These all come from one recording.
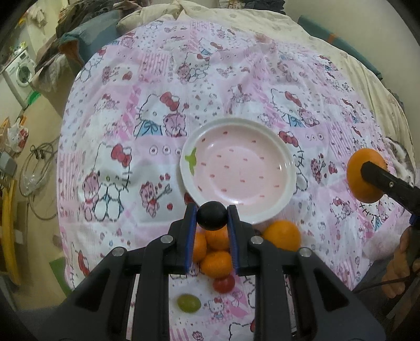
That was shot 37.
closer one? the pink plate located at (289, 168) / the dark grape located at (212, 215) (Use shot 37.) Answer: the dark grape
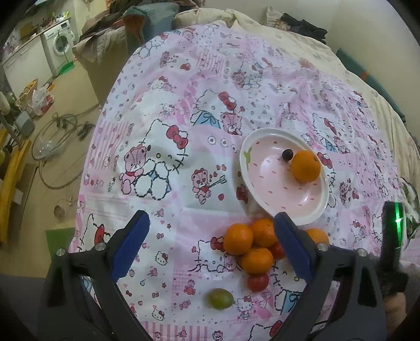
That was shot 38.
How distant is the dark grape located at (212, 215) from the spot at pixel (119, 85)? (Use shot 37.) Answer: 387 mm
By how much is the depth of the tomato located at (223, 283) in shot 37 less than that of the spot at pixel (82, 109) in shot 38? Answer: 720 mm
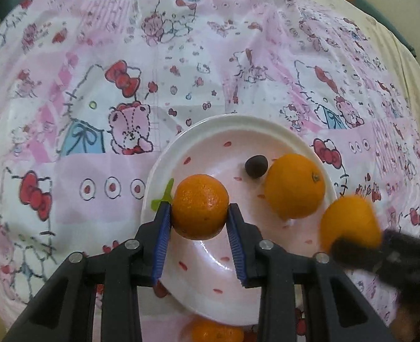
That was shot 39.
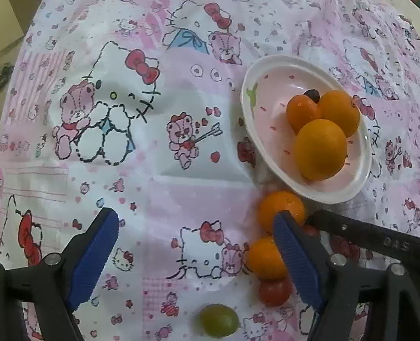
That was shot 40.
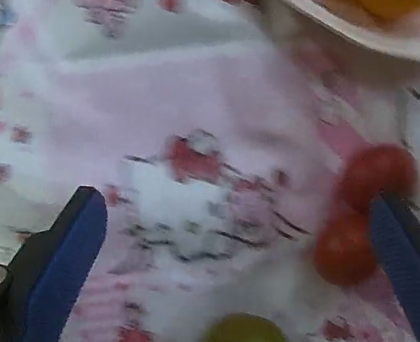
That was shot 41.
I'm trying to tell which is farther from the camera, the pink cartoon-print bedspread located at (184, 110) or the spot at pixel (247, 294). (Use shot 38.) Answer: the pink cartoon-print bedspread located at (184, 110)
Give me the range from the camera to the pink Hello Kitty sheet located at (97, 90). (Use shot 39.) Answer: 170 mm
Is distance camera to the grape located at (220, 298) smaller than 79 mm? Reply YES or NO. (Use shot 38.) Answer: NO
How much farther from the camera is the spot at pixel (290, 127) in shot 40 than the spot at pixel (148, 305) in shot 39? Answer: 139 mm
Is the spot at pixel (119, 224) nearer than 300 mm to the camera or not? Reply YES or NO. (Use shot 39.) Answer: YES
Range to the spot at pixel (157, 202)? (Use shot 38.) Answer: 211 mm
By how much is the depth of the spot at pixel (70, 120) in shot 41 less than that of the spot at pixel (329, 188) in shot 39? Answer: 31 mm
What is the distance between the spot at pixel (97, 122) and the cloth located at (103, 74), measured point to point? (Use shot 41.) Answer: 20 mm
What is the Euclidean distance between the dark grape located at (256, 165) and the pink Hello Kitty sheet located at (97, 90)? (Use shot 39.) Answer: 187 mm
